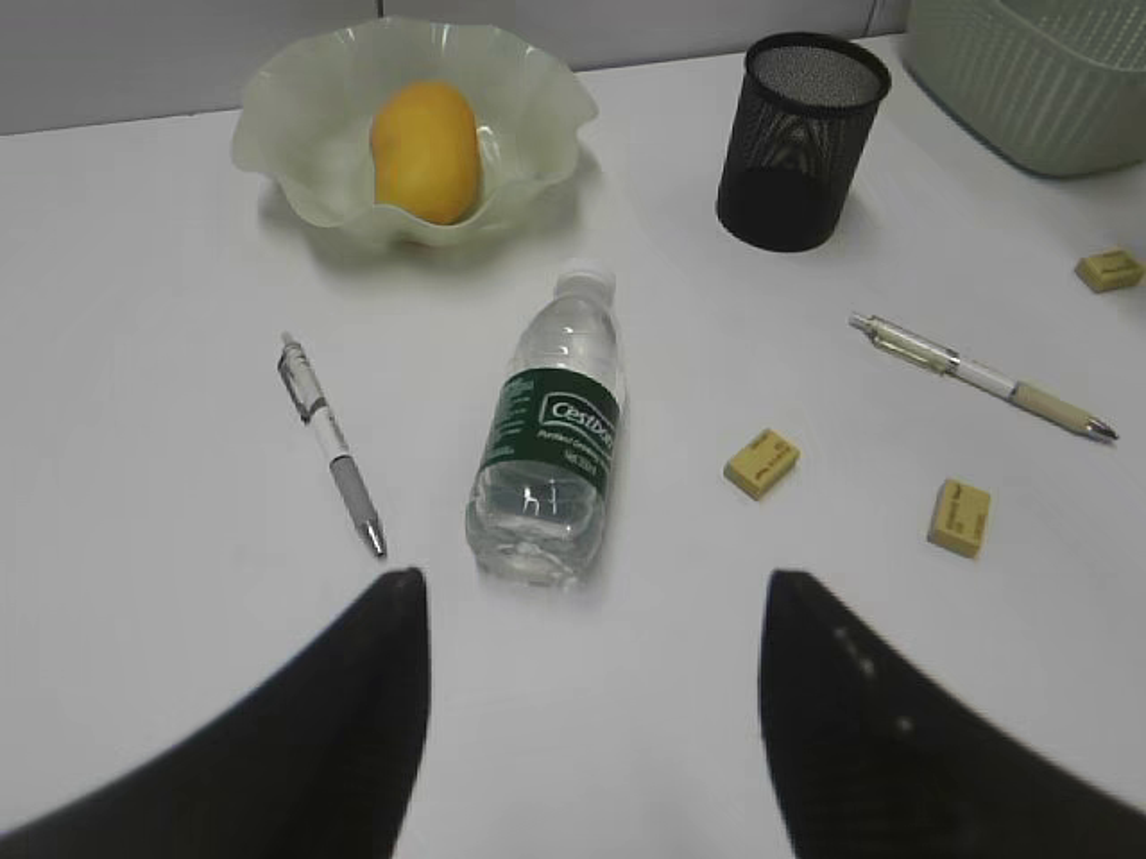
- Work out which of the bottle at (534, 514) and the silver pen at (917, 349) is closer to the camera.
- the bottle
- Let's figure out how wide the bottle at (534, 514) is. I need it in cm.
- roughly 5.3 cm
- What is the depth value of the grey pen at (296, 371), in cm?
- roughly 45.8 cm
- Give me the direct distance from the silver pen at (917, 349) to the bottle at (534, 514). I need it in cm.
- roughly 24.7 cm
